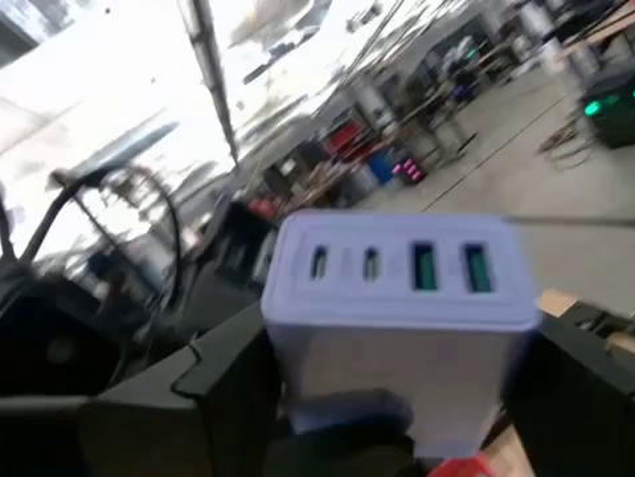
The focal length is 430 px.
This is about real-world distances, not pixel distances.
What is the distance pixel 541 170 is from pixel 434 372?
4.239 meters

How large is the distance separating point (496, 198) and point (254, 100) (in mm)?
3100

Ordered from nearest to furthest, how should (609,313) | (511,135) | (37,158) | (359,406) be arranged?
(359,406), (609,313), (37,158), (511,135)

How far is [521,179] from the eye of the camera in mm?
3884

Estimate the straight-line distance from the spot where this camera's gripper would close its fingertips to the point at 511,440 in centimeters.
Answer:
57.3

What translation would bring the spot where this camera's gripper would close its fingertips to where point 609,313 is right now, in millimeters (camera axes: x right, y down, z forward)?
(413, 93, 494)

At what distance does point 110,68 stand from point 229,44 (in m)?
1.564

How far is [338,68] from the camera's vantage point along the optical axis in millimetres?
5389

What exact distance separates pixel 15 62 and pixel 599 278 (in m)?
3.922

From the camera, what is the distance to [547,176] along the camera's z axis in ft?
11.668

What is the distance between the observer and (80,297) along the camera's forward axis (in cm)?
16.1

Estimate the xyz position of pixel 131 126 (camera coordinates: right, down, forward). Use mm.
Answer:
(-1885, -1141, 4513)

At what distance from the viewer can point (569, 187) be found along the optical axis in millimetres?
3117

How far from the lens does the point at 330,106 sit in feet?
18.075

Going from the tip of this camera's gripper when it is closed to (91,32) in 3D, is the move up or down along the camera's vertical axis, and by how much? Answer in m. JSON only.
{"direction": "up", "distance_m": 1.552}

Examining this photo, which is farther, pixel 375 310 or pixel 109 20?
pixel 109 20

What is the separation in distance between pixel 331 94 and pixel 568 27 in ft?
9.323

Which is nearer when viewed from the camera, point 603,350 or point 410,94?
point 603,350

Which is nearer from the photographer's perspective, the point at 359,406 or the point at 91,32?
the point at 359,406

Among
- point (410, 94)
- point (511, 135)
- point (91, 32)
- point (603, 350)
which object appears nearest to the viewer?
point (603, 350)

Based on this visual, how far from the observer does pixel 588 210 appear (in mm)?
2673

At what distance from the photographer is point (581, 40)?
3.049m

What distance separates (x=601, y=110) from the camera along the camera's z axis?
305.3 cm

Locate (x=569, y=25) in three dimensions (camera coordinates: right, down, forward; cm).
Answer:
(205.4, -173.2, 332.1)

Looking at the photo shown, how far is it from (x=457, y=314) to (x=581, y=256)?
268.3cm

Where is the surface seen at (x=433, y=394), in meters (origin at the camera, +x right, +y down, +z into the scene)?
(0.024, 0.032, 0.086)

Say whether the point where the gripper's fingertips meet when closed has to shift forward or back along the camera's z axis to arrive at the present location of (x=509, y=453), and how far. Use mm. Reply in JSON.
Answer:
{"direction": "forward", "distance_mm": 437}
